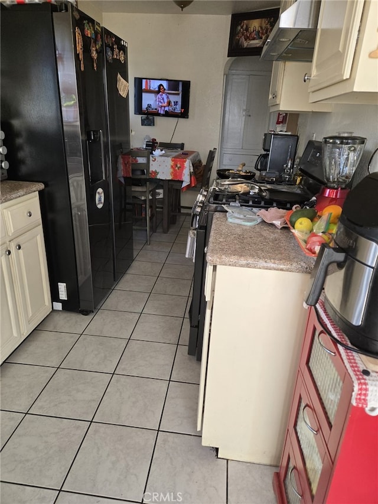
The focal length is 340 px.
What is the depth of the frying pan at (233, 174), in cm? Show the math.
Opposite edges: (216, 173), (255, 175)
True span ≈ 28.3 cm
Span in pixels = √((255 − 216)² + (175 − 173)²) = 39 px
Distance = focal length × true span / span in pixels = 340 × 28.3 / 39 = 246.7 cm
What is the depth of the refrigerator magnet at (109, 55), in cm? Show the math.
Opposite edges: (108, 47), (109, 62)
True span ≈ 10.4 cm
Span in pixels = √((109 − 108)² + (62 − 47)²) = 15 px
Distance = focal length × true span / span in pixels = 340 × 10.4 / 15 = 235.7 cm
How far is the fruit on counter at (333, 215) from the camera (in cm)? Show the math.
Opposite edges: (338, 205), (330, 222)
True span ≈ 7.1 cm
Span in pixels = √((338 − 330)² + (222 − 205)²) = 19 px
Distance = focal length × true span / span in pixels = 340 × 7.1 / 19 = 127.1 cm
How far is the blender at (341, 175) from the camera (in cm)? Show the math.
Opposite edges: (347, 135), (341, 207)
True span ≈ 30.3 cm
Span in pixels = √((347 − 341)² + (207 − 135)²) = 72 px
Distance = focal length × true span / span in pixels = 340 × 30.3 / 72 = 143.1 cm
